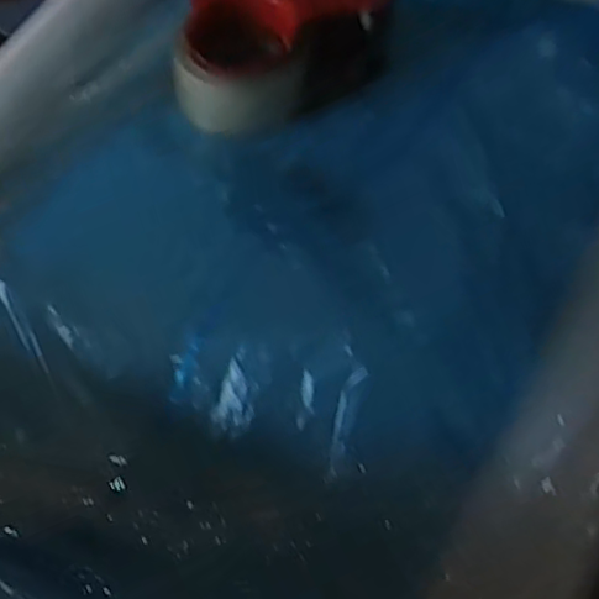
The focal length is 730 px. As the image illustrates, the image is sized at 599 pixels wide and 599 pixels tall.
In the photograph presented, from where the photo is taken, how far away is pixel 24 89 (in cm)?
58.9

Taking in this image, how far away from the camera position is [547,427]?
17.38 inches

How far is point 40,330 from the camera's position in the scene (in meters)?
0.442

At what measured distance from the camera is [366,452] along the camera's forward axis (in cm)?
41.0

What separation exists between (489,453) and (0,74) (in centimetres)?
46.6

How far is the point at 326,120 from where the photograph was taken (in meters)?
0.621

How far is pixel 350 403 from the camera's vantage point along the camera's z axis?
41.6cm

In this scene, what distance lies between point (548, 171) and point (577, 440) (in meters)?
0.197

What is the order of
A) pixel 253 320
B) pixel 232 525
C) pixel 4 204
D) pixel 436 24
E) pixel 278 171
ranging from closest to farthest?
pixel 232 525, pixel 253 320, pixel 4 204, pixel 278 171, pixel 436 24

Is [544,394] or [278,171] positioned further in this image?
[278,171]

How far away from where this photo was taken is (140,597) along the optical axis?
364 mm

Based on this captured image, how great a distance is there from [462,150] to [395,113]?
9.2cm

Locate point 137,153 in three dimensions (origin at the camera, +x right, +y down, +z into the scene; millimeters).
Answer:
(-119, -104, 546)

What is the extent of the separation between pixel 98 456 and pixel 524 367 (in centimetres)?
25.4

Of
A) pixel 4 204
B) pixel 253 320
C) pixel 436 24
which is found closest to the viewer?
pixel 253 320

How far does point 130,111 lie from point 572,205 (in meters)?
0.319

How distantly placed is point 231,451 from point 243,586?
0.077 metres

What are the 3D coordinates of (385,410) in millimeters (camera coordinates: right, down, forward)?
(46, 62, 415)

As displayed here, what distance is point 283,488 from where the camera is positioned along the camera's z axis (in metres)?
0.405

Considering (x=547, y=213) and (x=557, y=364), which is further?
(x=547, y=213)

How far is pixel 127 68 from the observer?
0.620m

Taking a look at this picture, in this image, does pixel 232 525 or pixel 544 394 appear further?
pixel 544 394

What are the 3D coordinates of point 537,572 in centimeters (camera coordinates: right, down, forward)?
(12.1, 14.1, 38.6)
